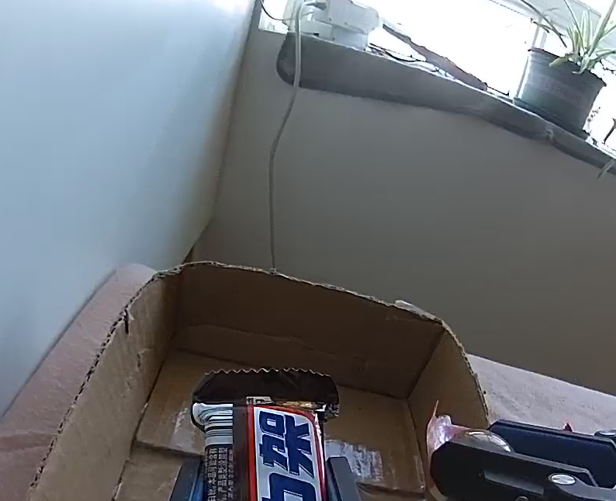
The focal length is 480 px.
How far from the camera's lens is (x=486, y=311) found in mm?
805

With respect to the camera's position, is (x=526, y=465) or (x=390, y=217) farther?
(x=390, y=217)

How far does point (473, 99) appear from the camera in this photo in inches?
26.80

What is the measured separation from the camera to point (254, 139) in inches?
28.35

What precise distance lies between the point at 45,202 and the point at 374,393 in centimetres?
22.6

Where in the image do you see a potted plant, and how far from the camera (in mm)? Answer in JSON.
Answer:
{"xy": [562, 81], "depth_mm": 681}

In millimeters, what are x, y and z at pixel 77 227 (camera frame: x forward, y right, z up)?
(282, -145, 20)

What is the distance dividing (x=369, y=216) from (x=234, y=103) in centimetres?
27.0

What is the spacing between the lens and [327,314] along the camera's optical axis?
0.899 feet

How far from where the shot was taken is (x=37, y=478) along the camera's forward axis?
0.119m

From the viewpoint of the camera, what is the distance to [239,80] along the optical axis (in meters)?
0.690

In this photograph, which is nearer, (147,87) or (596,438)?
(596,438)

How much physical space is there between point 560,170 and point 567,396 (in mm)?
475

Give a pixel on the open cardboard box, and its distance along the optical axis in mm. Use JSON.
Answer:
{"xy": [89, 408], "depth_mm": 162}

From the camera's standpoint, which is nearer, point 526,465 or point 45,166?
point 526,465

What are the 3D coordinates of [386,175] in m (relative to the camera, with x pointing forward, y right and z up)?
(0.730, 0.121, 0.119)

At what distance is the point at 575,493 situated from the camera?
0.304ft

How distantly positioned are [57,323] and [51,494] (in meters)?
0.170

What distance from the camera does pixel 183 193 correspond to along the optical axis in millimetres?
545
